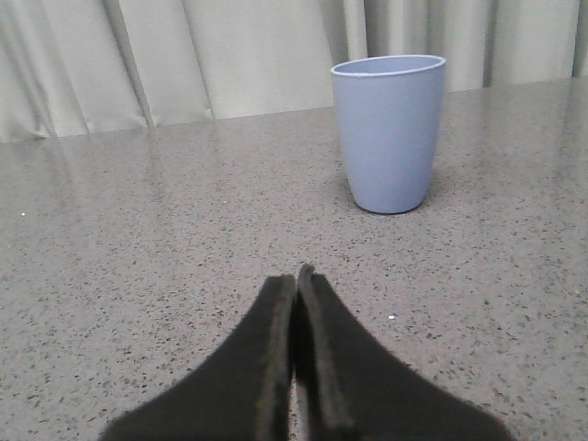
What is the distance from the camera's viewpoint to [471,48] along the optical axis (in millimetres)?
663

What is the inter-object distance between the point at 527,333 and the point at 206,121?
0.55 meters

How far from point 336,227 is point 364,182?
0.127 ft

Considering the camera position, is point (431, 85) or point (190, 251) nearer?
point (431, 85)

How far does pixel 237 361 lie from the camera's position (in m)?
0.07

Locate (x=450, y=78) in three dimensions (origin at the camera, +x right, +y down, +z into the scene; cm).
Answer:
(23.7, -18.5, 68.9)

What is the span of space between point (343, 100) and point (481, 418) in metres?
0.26

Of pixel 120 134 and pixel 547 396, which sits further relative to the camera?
pixel 120 134

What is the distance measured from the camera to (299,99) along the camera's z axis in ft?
2.19

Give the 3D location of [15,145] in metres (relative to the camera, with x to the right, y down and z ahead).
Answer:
(-0.399, -0.078, 0.649)

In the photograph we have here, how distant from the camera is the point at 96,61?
62.1cm

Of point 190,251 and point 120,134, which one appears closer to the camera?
point 190,251

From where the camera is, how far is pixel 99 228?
0.37 metres

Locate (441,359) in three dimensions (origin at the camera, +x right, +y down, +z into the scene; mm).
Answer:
(65, 71, 203)

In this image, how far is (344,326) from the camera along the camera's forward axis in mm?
89

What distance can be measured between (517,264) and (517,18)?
0.55m

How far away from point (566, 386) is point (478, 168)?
9.67 inches

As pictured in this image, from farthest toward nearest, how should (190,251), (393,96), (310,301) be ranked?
(190,251), (393,96), (310,301)

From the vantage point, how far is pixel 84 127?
26.13 inches

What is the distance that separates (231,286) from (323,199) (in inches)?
5.11

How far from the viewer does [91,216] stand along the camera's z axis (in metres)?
0.39

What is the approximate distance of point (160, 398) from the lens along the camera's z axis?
65 mm

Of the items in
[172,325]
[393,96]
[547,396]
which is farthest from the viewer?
[393,96]
